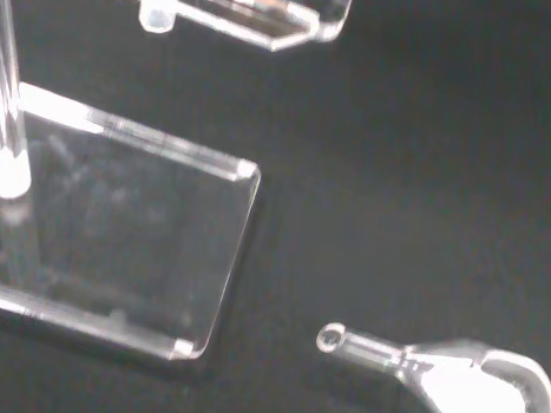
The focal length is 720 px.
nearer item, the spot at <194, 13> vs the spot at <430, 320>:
The spot at <194, 13>.
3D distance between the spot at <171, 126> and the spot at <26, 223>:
82 millimeters.
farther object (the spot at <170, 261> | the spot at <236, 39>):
The spot at <236, 39>.
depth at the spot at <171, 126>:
350 millimeters.
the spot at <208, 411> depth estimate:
291 millimeters.
